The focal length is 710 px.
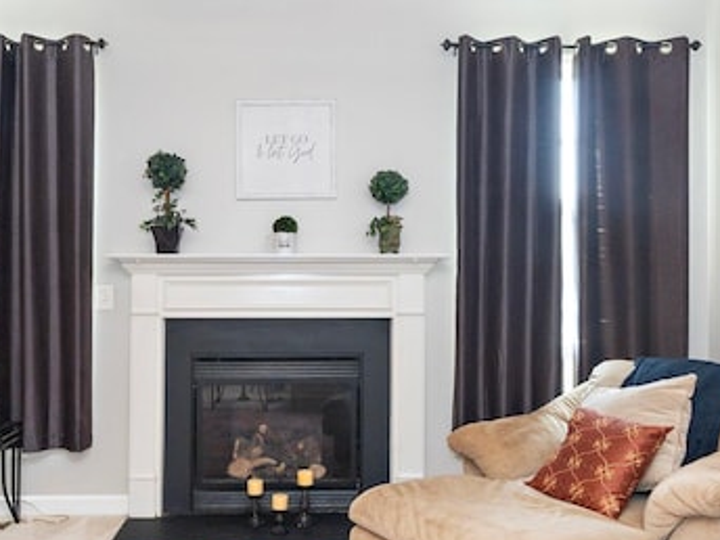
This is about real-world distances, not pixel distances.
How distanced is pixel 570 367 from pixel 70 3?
10.4 feet

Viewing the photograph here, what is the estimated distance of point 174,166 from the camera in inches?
137

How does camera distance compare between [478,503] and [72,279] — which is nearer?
[478,503]

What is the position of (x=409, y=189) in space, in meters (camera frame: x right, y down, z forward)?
(0.24, -0.41, 3.76)

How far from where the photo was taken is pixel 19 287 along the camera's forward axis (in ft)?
10.9

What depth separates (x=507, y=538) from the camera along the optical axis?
2.06 m

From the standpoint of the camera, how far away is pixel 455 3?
152 inches

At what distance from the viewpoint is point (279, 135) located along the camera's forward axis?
3694mm

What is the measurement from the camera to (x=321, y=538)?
10.6 ft

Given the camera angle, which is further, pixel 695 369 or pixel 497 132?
pixel 497 132

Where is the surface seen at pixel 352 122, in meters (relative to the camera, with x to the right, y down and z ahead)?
(-0.05, -0.75, 3.75)

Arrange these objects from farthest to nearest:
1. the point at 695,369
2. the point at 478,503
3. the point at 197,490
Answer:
the point at 197,490 → the point at 695,369 → the point at 478,503

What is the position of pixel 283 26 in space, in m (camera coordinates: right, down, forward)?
(-0.41, -1.25, 3.74)

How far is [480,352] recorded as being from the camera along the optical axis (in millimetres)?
3607

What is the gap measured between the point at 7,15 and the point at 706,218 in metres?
3.75

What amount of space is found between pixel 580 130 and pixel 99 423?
2848 mm

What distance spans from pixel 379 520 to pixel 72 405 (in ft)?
5.94

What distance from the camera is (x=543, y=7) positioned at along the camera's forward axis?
12.8 ft

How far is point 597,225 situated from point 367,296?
119 centimetres

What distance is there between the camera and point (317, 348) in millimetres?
3622

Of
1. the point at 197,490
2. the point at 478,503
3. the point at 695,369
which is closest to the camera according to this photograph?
the point at 478,503

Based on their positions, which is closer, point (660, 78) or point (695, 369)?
point (695, 369)

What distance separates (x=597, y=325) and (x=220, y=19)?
2453 mm
